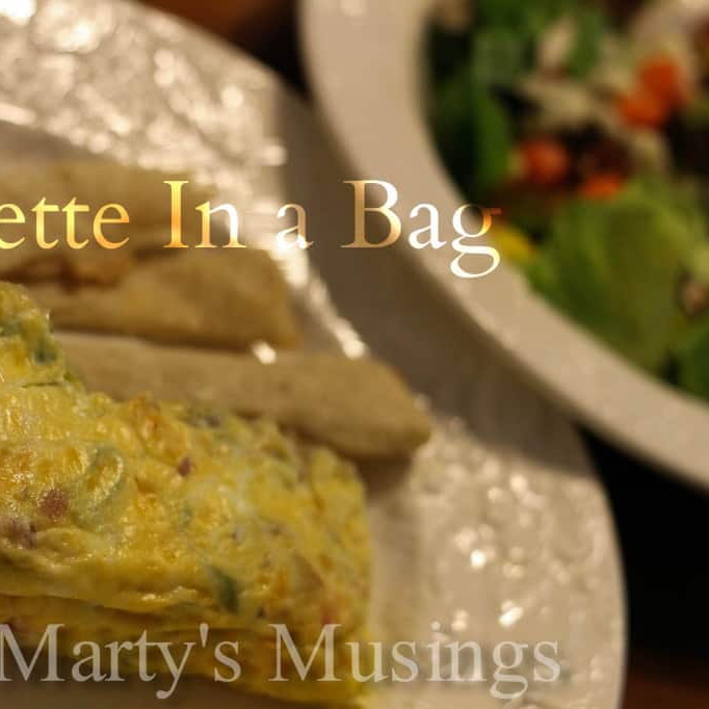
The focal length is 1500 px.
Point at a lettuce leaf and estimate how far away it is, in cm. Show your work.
Pixel: (625, 267)
Endpoints: (610, 345), (644, 180)
Apparent size = sqrt((644 - 610)**2 + (345 - 180)**2) = 168 px
Physical size ~ 4.5 cm
Depth = focal length * physical size / apparent size = 1500 * 4.5 / 168 = 40.2 cm
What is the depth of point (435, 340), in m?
0.34
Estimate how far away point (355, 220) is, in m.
0.35
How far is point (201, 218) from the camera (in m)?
0.33
